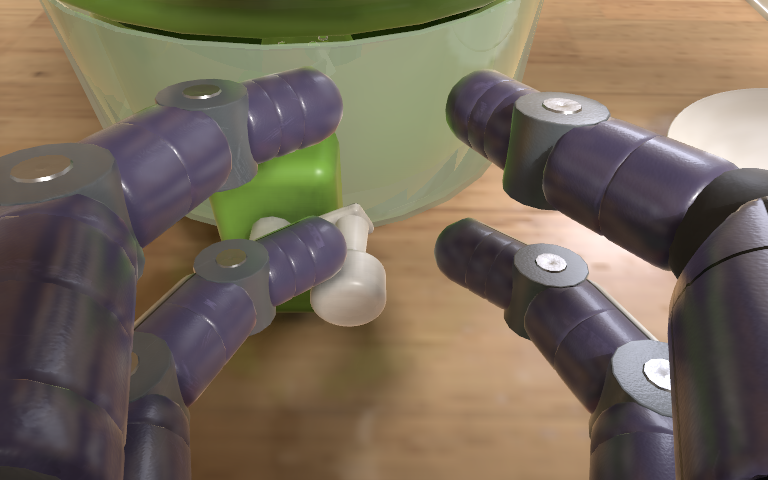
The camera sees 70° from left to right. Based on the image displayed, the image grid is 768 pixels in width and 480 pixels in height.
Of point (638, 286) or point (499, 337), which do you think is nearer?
point (499, 337)

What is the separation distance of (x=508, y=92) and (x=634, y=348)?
6.2cm

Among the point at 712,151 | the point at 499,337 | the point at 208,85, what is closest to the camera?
the point at 208,85

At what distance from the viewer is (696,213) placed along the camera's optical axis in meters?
0.086

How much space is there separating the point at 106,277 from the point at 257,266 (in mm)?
69

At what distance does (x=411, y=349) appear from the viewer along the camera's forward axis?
0.248 metres

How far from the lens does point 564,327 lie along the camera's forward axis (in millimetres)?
126

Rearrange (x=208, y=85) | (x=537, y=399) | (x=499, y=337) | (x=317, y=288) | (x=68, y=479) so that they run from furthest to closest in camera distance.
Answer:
(x=499, y=337) → (x=537, y=399) → (x=317, y=288) → (x=208, y=85) → (x=68, y=479)

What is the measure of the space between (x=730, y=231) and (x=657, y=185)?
0.018 metres

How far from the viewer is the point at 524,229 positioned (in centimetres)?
30.2

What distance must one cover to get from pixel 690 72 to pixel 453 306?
306mm

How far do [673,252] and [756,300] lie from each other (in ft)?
0.096

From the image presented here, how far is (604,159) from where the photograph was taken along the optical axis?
0.098m

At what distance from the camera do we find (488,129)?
0.400 ft

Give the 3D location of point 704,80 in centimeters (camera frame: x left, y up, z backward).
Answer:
(-24.4, 12.1, -41.6)

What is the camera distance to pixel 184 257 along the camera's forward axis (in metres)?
0.285

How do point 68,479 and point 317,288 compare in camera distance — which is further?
point 317,288

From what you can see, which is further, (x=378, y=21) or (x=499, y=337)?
(x=499, y=337)

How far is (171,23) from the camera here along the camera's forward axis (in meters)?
0.189

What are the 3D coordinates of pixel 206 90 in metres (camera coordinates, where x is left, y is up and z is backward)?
(0.038, 0.032, -0.117)

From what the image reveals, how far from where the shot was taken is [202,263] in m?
0.140

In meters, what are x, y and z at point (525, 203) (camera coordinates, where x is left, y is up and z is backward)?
(-0.030, 0.008, -0.117)
